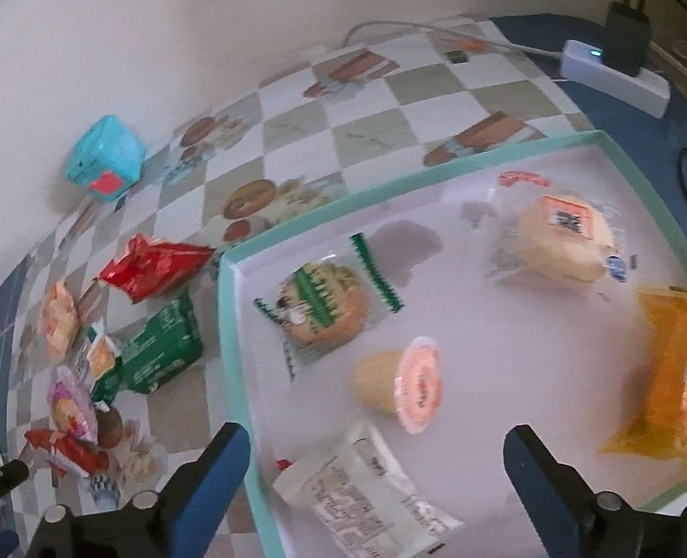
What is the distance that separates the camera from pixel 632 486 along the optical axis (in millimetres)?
122

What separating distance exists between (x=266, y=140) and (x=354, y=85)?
10.7cm

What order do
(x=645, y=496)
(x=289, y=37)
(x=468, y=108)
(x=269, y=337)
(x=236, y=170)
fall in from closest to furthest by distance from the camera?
(x=645, y=496)
(x=269, y=337)
(x=468, y=108)
(x=236, y=170)
(x=289, y=37)

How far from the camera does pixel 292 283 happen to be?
0.219 metres

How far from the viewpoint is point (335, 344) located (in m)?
0.208

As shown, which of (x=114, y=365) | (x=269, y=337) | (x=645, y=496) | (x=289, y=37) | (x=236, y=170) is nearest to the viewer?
(x=645, y=496)

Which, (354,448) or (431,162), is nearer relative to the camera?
(354,448)

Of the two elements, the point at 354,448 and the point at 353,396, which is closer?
the point at 354,448

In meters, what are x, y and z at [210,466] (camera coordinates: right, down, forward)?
(-0.036, 0.048, 0.079)

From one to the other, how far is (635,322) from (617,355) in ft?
0.085

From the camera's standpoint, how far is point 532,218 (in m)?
0.166

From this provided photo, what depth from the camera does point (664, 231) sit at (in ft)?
0.529

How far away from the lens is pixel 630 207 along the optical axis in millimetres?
185

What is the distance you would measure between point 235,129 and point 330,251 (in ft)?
0.745

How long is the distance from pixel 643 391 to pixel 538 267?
0.100 meters

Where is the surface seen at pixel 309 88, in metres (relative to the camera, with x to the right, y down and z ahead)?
(-0.041, -0.212, 0.354)

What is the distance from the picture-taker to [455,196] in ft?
0.764

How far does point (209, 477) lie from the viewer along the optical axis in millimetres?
77

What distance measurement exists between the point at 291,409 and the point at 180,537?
14.9cm

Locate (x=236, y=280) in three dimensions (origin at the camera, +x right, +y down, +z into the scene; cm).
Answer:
(-7.5, 0.0, 24.4)

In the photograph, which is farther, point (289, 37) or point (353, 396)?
point (289, 37)

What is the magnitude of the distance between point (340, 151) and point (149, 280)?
7.32 inches

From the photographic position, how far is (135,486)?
0.218m
